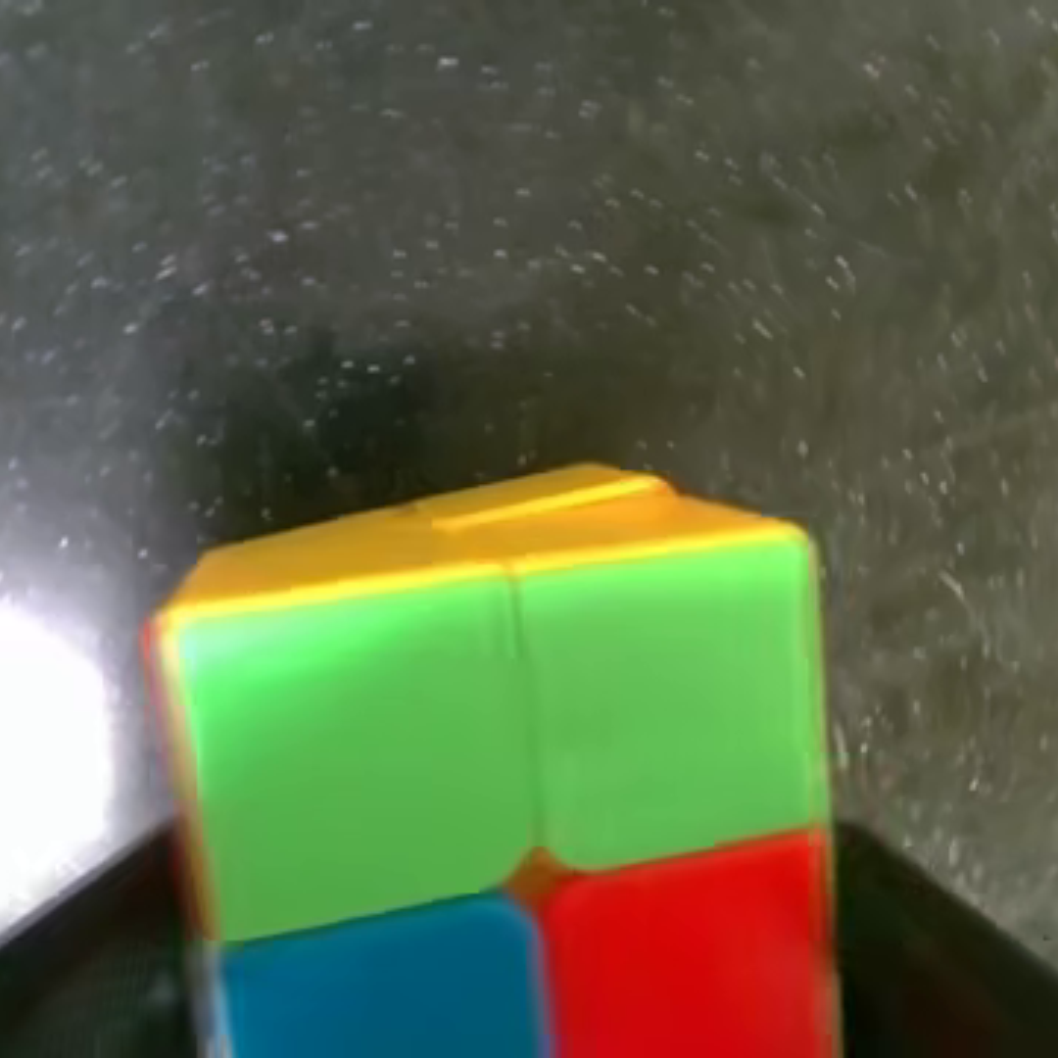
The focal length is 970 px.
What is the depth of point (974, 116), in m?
0.13
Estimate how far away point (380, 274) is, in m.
0.11
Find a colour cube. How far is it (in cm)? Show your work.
Location: (439, 703)
Opposite edges: (177, 784), (823, 757)
Apparent size = sqrt((823 - 177)**2 + (784 - 757)**2) = 647 px
Actual size ~ 4.8 cm
Distance = focal length * actual size / apparent size = 970 * 4.8 / 647 = 7.2 cm
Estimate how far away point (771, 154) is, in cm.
12.1
